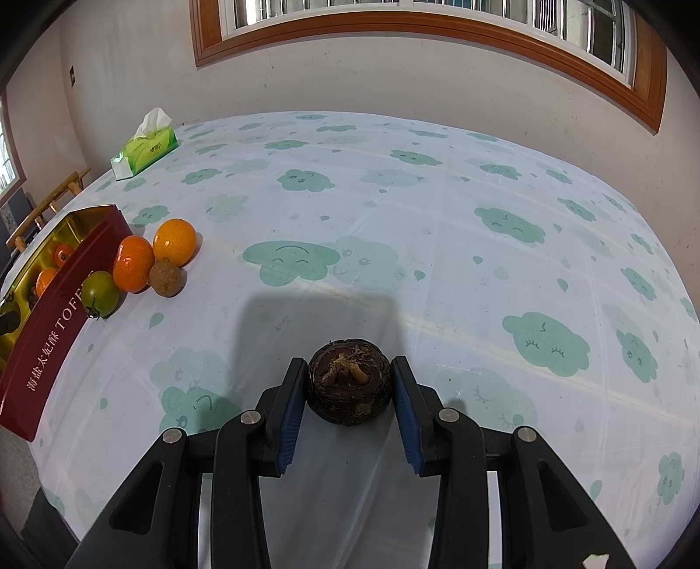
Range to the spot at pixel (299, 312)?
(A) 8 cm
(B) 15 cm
(B)
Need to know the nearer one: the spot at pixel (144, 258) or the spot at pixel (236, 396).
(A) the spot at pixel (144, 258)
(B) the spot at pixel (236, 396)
(B)
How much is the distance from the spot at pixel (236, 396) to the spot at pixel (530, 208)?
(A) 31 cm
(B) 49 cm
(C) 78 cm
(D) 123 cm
(A)
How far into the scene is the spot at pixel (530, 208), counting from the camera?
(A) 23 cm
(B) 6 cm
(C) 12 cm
(A)
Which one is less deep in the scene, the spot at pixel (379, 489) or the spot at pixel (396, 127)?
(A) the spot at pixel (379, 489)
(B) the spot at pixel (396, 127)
(A)
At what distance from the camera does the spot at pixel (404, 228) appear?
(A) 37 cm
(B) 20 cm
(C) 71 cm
(B)
